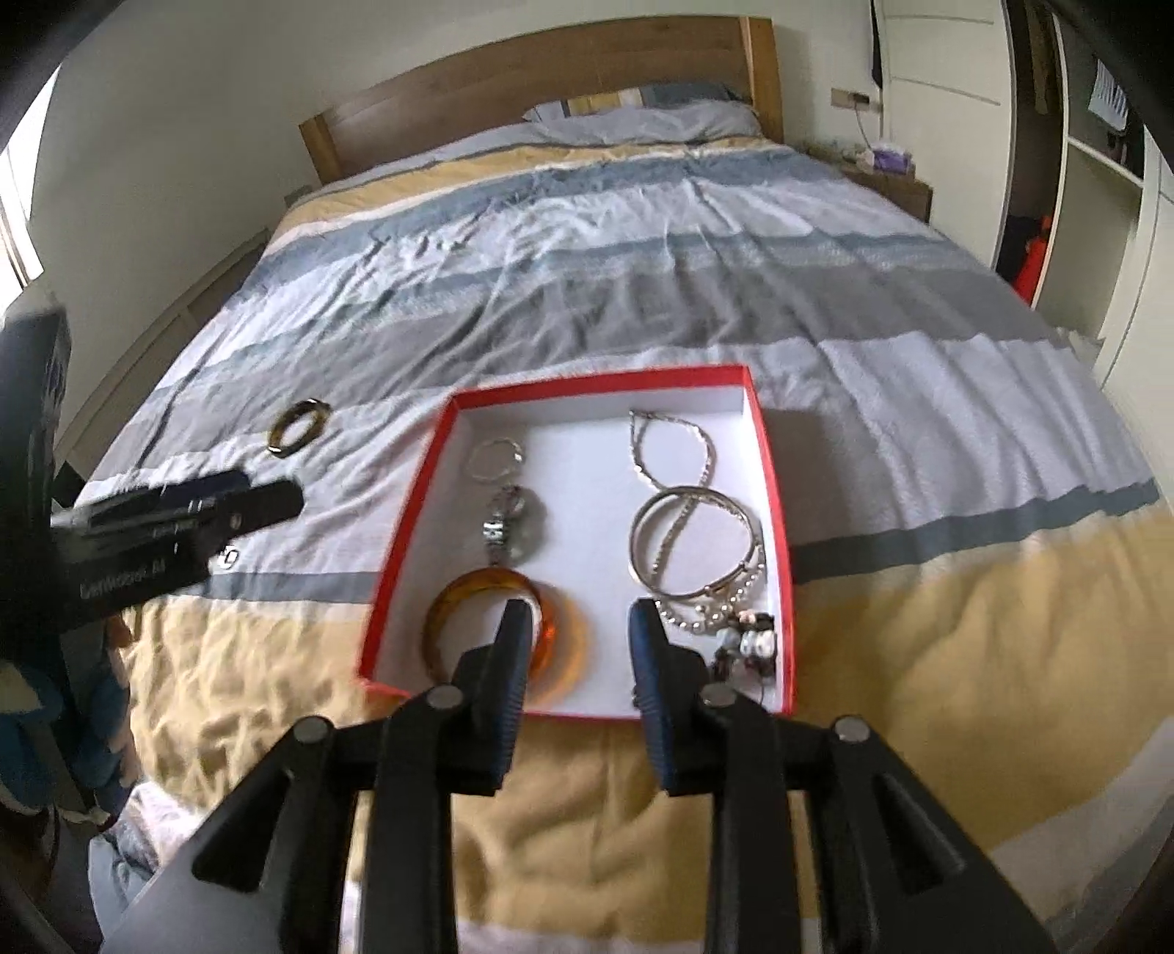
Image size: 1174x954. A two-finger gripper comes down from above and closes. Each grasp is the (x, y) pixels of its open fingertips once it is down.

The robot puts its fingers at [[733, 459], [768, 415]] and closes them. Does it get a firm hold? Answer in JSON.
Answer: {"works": false, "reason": "slips"}

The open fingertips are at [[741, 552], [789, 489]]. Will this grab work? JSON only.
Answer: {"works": false, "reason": "off_balance"}

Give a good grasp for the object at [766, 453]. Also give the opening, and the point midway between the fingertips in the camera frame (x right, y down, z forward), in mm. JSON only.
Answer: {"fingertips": [[721, 500], [803, 482]], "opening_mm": 50, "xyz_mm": [101, -1, 236]}

